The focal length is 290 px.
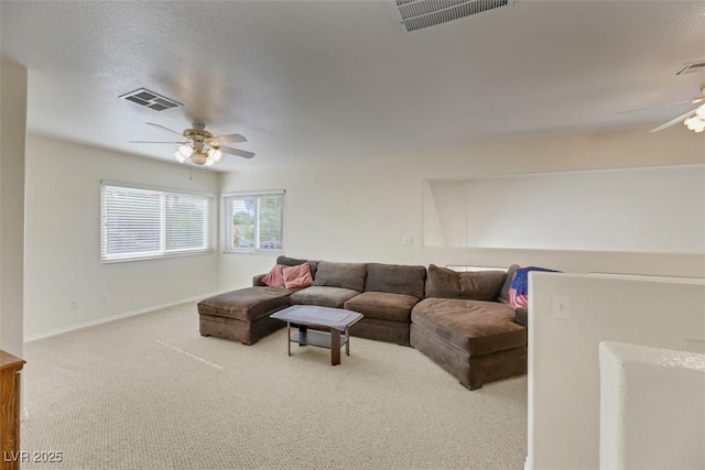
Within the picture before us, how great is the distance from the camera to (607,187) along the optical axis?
381cm

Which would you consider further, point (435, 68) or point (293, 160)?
point (293, 160)

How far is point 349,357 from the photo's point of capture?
3.12m

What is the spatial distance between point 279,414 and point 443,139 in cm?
343

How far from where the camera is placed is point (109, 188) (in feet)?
13.9

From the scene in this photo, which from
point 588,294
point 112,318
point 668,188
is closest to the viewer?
point 588,294

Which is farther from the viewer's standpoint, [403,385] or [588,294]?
[403,385]

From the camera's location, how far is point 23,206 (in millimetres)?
2139

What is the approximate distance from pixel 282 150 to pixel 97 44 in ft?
8.17

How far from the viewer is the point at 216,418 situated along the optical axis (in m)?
2.08

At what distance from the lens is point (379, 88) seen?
7.63ft

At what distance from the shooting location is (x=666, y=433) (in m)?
0.65

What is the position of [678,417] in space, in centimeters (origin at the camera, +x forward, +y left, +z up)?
(65, -71, -40)

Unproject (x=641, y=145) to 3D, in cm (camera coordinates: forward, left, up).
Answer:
(326, -320, 99)

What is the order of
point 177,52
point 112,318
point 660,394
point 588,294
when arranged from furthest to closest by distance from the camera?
point 112,318, point 177,52, point 588,294, point 660,394

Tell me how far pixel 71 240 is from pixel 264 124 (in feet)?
10.00

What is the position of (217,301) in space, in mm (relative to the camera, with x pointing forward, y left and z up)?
(3627, 1665, -815)

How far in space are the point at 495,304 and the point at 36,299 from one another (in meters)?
5.42

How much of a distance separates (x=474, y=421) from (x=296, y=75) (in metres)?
2.77

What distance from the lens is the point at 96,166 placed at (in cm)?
405

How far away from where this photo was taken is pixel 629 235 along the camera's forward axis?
3.72m

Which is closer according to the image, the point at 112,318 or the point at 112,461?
the point at 112,461

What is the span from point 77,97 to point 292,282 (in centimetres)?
308
